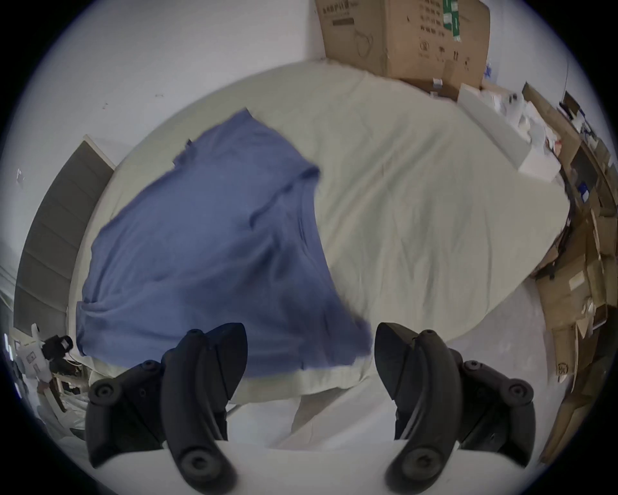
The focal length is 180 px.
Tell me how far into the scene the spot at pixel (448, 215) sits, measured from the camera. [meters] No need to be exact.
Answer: 0.17 m.
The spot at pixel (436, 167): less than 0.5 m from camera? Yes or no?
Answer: Yes.
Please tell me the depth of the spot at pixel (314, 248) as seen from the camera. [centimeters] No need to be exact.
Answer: 18 cm.
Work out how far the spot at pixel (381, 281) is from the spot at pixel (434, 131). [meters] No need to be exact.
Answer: 0.30 m.
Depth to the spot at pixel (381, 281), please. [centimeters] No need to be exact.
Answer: 16 cm.
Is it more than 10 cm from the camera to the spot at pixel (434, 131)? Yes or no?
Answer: Yes.
